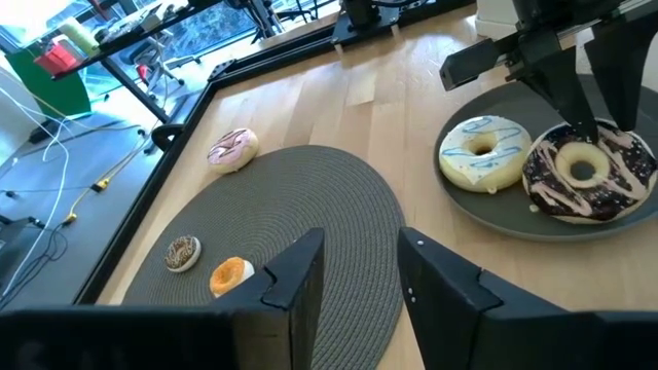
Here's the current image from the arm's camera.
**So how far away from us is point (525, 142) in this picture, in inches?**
It's about 11.6 in away.

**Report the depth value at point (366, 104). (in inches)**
The camera is 19.3 in from point (366, 104).

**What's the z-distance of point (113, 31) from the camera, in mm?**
I'd estimate 2326 mm.

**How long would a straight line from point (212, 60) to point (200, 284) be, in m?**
Best guess: 4.130 m.

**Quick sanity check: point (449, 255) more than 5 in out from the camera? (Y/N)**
N

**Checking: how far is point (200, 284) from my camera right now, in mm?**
Point (200, 284) sits about 395 mm away.

